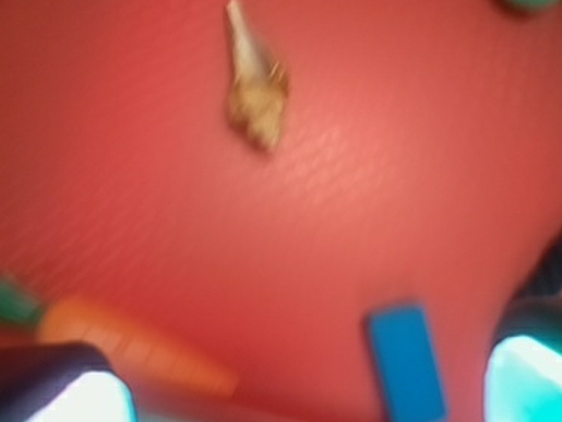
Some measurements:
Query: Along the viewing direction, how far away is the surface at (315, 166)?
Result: Looks like 25.5 centimetres.
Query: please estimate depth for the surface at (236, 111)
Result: Depth: 23.1 centimetres.
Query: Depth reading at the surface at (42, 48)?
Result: Roughly 25.0 centimetres from the viewpoint.
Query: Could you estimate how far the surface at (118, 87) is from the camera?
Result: 25.2 centimetres or so.
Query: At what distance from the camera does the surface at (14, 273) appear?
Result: The surface at (14, 273) sits about 24.4 centimetres away.
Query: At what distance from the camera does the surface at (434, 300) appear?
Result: Depth: 25.5 centimetres.
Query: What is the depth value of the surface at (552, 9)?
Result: I'd say 26.7 centimetres.
